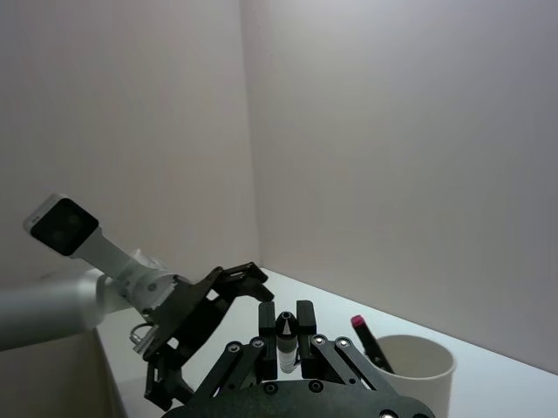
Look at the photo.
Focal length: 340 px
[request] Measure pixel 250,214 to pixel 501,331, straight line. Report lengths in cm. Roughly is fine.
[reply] 66
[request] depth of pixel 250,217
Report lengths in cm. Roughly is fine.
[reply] 100
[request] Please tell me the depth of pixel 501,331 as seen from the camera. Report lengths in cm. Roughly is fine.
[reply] 52
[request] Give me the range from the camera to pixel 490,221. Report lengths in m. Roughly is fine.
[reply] 0.50
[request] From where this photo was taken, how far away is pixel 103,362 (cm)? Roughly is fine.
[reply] 70
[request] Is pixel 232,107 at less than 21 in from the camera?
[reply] no
